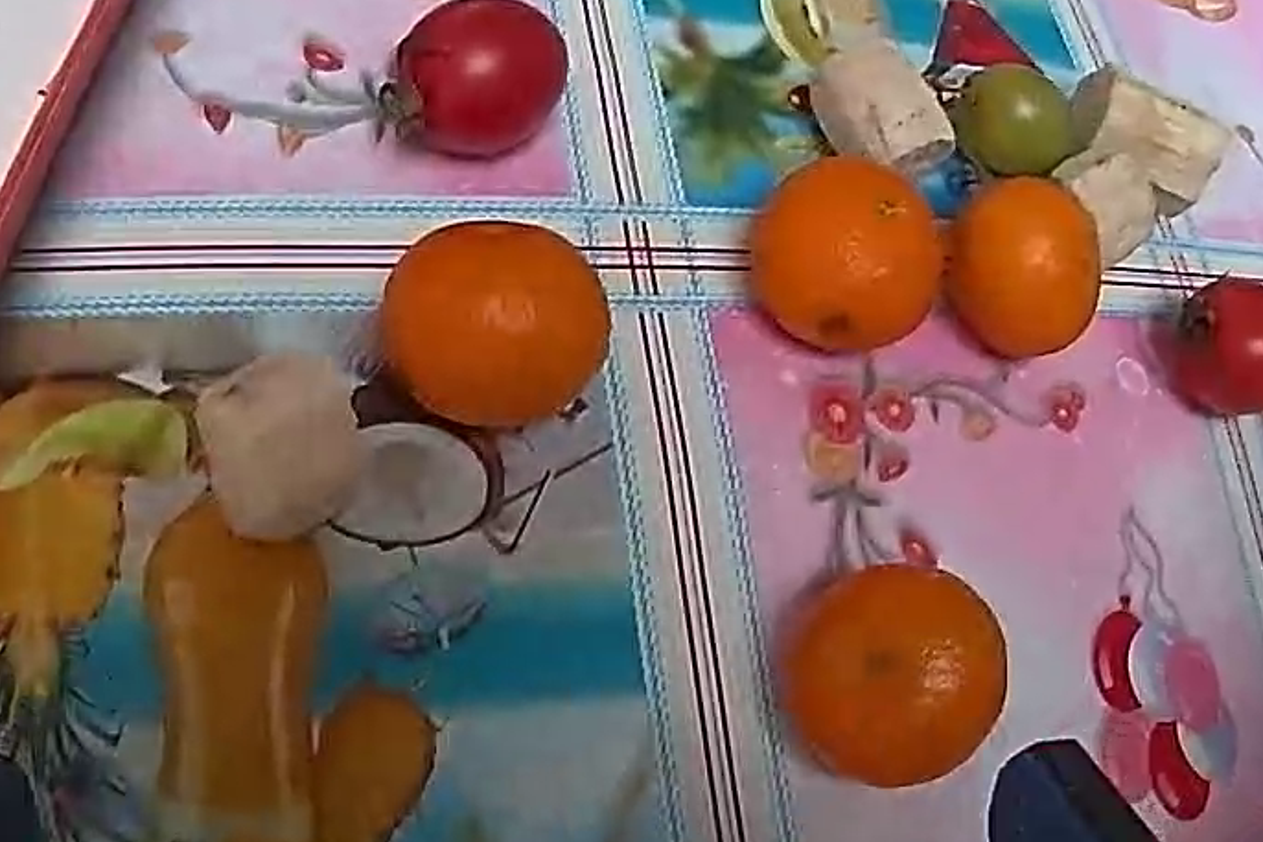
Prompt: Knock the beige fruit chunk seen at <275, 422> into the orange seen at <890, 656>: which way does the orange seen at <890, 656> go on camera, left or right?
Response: right

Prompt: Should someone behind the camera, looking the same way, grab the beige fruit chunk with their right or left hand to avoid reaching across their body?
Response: left

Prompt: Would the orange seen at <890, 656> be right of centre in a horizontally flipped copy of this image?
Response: no

